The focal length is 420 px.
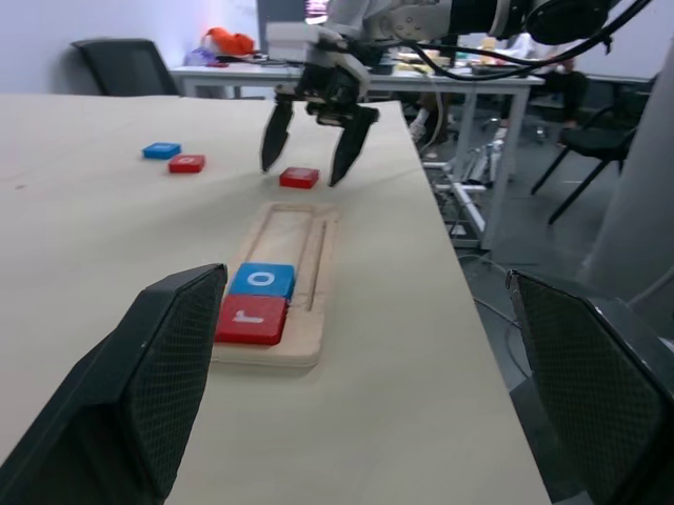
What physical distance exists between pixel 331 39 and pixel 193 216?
0.18m

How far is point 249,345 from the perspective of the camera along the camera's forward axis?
7.38 inches

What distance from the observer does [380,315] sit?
0.720ft

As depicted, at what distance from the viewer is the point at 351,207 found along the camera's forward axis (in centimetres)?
33.9

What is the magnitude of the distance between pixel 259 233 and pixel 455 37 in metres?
0.26

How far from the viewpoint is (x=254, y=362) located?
18.5cm

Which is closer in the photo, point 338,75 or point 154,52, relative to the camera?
point 338,75

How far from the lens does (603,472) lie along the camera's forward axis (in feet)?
0.22

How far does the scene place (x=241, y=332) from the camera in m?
0.19

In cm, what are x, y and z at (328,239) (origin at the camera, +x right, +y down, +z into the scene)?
(-0.6, -1.0, 27.7)

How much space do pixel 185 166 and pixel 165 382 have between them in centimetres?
37.2

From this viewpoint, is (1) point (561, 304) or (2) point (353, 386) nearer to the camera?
(1) point (561, 304)

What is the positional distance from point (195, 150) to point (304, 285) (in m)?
0.31

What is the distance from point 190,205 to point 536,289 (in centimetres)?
30.0

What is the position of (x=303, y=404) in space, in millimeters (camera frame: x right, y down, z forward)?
(-13, 61, 168)

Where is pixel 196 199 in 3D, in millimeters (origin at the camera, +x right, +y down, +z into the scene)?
(-119, -47, 351)

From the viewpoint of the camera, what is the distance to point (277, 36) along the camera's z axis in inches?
12.60

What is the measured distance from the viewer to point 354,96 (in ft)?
1.17

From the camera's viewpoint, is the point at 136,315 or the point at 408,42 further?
the point at 408,42

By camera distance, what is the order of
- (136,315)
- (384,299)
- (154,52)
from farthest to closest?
(154,52)
(384,299)
(136,315)

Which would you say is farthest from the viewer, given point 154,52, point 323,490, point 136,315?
point 154,52

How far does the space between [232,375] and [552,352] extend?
13.6 centimetres

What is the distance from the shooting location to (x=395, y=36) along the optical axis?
1.192 ft
